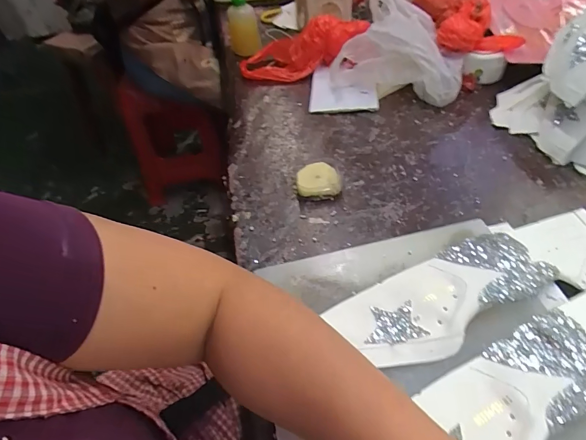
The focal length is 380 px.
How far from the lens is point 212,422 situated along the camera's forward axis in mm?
471

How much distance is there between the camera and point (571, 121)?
0.540 metres

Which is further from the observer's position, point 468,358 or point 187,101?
point 187,101

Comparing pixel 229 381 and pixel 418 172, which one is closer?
pixel 229 381

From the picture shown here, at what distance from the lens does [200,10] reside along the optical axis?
1272mm

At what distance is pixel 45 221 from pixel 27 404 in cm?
9.4

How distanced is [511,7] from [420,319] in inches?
30.34

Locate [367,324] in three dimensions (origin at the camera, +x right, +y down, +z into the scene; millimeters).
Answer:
(71, 98, 352)

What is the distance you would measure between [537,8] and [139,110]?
4.121 ft

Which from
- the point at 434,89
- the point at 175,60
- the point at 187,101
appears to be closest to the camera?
the point at 434,89

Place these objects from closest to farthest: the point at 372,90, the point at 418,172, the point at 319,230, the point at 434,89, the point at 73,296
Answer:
the point at 73,296 → the point at 319,230 → the point at 418,172 → the point at 434,89 → the point at 372,90

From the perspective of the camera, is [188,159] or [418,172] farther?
[188,159]

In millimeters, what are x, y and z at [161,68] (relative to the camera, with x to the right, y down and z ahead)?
(-405, -472, 1231)

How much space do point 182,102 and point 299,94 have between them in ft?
2.248

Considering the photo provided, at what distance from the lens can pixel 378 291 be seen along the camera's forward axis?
37.3cm

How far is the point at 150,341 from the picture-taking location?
0.841 ft

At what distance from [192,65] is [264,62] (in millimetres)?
439

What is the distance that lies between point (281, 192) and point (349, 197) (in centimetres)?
10.1

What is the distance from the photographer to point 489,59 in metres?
0.693

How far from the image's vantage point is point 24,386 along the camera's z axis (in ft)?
0.660

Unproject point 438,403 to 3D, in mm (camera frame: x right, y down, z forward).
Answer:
(119, 150, 300)

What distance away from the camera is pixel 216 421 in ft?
1.550

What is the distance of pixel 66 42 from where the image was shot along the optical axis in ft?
5.732
